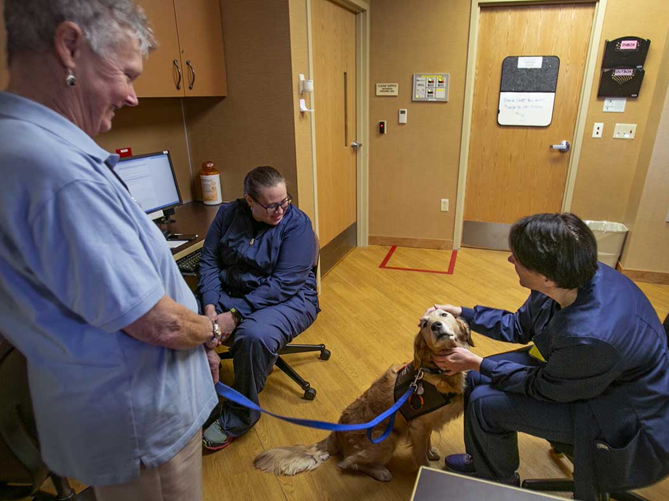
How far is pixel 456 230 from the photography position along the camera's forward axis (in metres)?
4.12

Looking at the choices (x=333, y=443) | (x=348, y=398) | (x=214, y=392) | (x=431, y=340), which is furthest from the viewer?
(x=348, y=398)

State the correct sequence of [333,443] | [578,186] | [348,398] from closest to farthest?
[333,443], [348,398], [578,186]

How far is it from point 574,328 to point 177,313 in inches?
39.9

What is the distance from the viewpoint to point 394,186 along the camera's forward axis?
4.13 m

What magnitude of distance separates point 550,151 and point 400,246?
61.0 inches

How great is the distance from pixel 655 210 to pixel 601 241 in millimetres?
457

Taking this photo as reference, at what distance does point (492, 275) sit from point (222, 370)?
2.28 m

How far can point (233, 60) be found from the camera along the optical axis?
106 inches

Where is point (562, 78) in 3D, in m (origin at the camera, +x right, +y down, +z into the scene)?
(1.84, -1.39, 3.53)

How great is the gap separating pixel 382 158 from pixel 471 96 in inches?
36.2

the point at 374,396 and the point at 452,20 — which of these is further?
the point at 452,20

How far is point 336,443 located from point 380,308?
1.42 m

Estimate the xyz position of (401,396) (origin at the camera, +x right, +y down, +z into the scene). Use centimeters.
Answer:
(24, 52, 156)

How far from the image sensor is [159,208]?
8.20 feet

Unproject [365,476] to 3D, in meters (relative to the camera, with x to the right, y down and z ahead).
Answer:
(0.12, 0.89, 1.73)

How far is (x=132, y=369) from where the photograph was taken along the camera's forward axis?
81 cm

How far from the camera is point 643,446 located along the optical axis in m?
1.19

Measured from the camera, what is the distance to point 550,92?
3591mm

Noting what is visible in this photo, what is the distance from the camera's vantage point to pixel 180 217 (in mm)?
2722

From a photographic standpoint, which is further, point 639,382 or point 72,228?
point 639,382

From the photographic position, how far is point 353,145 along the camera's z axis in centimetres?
394

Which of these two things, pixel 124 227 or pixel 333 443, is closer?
pixel 124 227
